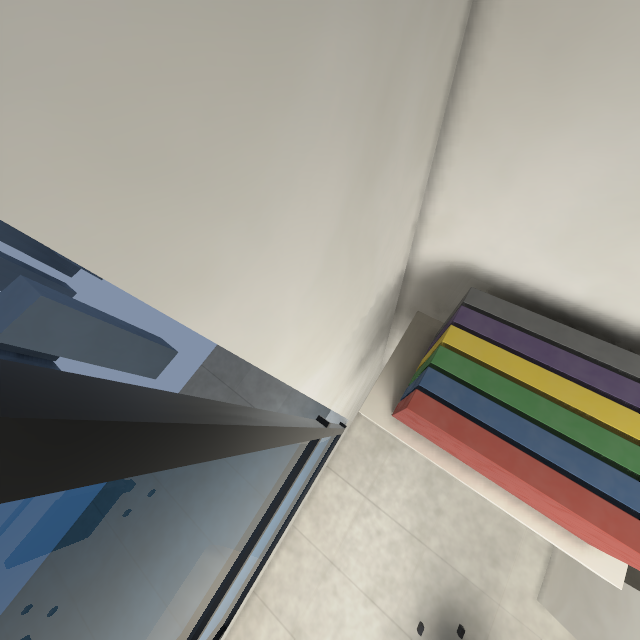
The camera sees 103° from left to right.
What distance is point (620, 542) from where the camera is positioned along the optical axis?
42.0 cm

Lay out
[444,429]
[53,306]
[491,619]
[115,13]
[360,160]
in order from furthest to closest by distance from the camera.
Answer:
[491,619], [53,306], [444,429], [360,160], [115,13]

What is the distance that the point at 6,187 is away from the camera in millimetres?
93

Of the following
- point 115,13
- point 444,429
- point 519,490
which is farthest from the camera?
point 519,490

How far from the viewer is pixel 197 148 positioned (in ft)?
0.463

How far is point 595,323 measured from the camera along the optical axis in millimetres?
638

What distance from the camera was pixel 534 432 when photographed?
1.633 feet

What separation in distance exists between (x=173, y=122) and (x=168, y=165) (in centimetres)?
2.0

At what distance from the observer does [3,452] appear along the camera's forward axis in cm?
12.4

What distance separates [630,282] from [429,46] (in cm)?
59.8

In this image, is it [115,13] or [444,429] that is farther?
[444,429]

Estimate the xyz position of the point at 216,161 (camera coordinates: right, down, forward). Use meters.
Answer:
(-0.063, -0.096, 0.153)

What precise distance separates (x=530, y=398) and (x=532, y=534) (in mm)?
2647

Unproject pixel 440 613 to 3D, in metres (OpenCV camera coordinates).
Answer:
(0.964, 2.348, 2.020)

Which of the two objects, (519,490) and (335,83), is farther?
(519,490)

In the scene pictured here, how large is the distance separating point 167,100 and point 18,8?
0.154 ft

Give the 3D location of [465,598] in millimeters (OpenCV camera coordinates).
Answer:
(1170, 2240, 2030)

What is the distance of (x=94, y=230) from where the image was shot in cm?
12.0

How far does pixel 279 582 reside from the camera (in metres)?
2.258

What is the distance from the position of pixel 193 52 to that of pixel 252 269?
0.135 meters

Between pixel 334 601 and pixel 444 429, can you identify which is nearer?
pixel 444 429

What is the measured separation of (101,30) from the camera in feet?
0.309

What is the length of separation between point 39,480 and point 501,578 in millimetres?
3200
